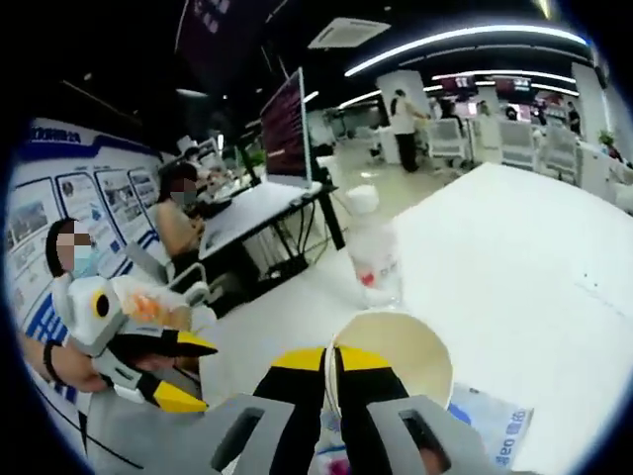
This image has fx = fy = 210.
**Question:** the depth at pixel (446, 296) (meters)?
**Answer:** 0.269 m

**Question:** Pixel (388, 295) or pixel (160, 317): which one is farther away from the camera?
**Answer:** pixel (160, 317)

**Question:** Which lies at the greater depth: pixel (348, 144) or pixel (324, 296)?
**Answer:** pixel (348, 144)

